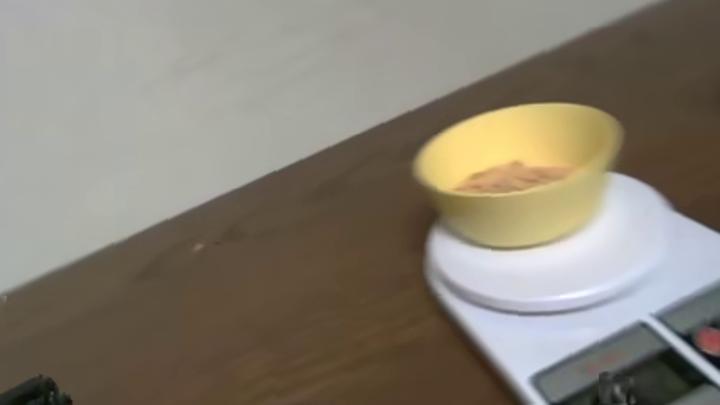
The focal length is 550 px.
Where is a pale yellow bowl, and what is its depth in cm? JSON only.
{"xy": [540, 135], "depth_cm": 37.4}
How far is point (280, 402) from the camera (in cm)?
33.3
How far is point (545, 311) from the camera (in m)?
0.29
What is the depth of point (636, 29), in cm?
67.7
